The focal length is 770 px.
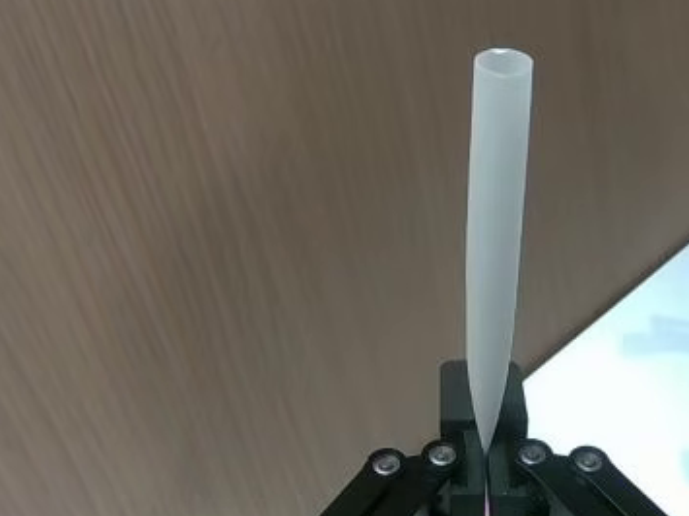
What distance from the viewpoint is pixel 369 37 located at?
15.66 inches

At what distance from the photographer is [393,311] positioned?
453 mm

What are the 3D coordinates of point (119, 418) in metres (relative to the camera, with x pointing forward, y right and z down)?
(0.366, -0.100, 0.072)

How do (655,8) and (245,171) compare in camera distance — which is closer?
(245,171)

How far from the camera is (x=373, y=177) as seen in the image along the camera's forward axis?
1.378ft

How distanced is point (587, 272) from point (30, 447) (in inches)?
15.33

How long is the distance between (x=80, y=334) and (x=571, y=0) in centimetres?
35.7

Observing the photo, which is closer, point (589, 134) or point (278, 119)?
point (278, 119)

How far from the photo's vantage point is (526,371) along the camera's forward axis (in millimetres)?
546

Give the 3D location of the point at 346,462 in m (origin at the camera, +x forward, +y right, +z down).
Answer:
(0.460, 0.002, 0.120)

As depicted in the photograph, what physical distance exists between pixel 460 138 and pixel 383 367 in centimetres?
14.5

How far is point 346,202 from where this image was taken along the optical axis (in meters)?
0.413

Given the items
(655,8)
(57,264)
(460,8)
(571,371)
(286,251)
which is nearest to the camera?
(57,264)

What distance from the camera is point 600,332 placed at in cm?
54.4

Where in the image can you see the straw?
[495, 216]

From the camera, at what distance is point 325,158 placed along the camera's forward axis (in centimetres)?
39.9

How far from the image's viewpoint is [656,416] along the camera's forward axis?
1.482 ft

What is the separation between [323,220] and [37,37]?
16.0 centimetres
